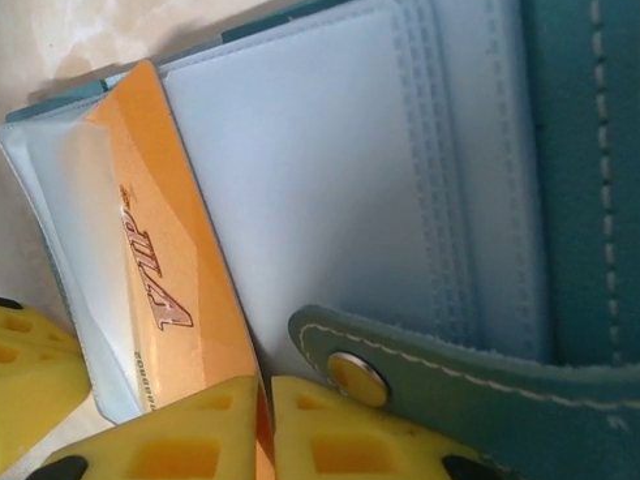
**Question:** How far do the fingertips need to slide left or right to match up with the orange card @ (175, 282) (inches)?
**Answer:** 0.8 in to the left

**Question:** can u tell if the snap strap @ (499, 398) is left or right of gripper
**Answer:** Right

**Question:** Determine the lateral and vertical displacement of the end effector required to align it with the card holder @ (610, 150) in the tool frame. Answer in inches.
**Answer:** 1.3 in to the right / 2.2 in up

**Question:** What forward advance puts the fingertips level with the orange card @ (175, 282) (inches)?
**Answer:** ~0.8 in

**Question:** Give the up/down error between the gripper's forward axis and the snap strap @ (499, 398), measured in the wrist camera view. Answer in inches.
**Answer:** 1.1 in up

